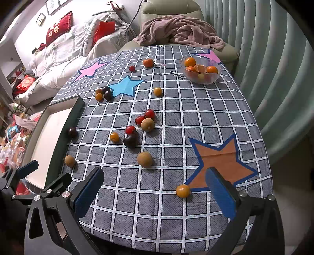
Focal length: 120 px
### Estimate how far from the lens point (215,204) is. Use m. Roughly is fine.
approximately 0.15 m

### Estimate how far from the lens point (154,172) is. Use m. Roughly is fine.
approximately 0.20 m

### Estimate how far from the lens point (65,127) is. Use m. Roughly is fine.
approximately 0.25 m

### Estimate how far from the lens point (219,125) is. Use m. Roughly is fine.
approximately 0.23 m

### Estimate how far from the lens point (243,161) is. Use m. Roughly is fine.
approximately 0.18 m

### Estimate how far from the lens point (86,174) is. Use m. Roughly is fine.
approximately 0.21 m

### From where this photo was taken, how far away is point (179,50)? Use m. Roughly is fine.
approximately 0.48 m

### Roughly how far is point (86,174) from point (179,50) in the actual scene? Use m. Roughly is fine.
approximately 0.62 m

